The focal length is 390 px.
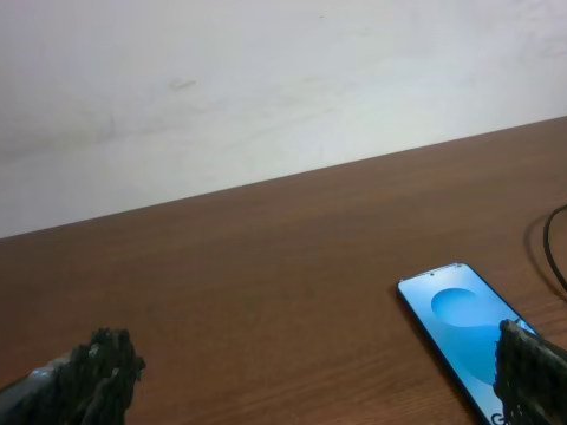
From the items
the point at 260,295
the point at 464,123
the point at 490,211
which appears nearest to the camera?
the point at 260,295

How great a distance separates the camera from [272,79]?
56.4 centimetres

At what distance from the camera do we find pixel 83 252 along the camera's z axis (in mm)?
538

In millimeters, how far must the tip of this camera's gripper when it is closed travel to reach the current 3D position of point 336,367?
220

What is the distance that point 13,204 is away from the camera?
0.602 m

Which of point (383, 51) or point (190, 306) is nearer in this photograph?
point (190, 306)

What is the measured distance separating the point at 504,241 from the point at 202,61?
449 mm

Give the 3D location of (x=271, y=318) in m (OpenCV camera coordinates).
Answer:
(-0.011, 0.098, 0.358)

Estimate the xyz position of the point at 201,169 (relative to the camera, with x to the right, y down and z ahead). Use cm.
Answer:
(-12.6, -6.7, 61.2)

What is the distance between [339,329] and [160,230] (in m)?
0.319

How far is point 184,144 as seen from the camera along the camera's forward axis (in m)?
0.591

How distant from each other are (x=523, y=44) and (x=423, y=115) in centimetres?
19.4

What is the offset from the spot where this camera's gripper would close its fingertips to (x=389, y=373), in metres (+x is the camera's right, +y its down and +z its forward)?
(0.071, 0.087, 0.185)

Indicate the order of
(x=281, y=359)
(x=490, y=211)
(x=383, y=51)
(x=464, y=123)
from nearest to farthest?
(x=281, y=359) → (x=490, y=211) → (x=383, y=51) → (x=464, y=123)

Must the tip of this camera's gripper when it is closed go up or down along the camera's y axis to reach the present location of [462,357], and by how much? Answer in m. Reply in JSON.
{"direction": "down", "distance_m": 0.073}

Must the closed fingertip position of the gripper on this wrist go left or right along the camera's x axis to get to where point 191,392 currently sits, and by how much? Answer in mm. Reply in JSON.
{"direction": "left", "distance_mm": 78}

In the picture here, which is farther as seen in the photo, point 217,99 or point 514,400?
point 217,99

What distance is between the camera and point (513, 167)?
52.1cm

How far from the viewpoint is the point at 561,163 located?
1.658ft

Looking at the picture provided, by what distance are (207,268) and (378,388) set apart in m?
0.244

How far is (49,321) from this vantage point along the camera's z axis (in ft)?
1.371

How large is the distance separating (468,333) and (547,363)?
0.243m

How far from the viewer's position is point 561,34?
0.581 meters

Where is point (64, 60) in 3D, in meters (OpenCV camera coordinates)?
(-0.284, -0.198, 0.524)

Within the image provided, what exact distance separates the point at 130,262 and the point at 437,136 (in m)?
0.510

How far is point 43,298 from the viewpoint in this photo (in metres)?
0.460

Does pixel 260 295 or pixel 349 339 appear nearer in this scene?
pixel 349 339
